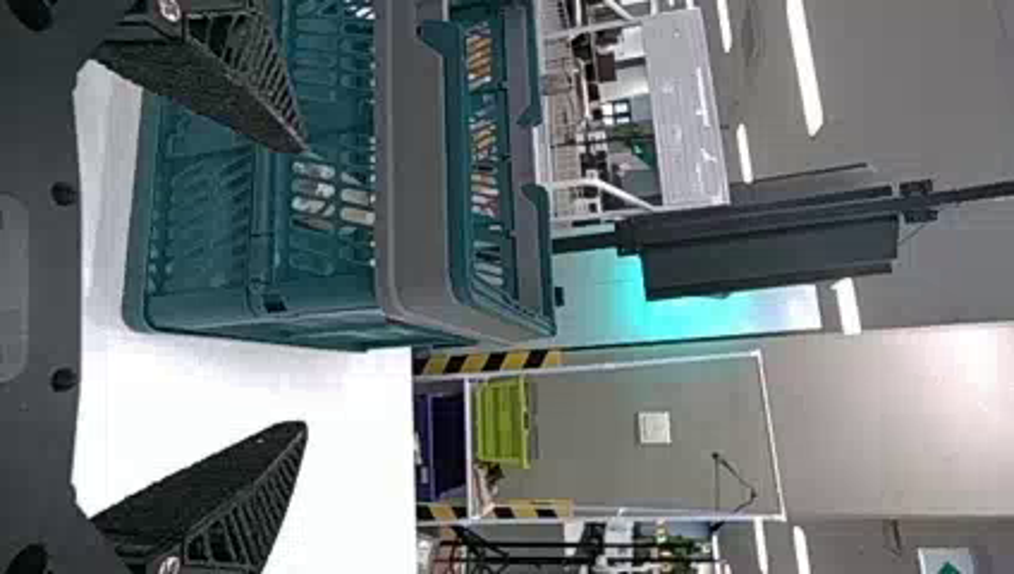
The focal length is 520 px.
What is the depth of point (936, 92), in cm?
264.1
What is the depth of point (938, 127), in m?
2.645
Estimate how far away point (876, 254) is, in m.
1.475
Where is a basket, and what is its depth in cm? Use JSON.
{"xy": [261, 252], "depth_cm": 32.8}
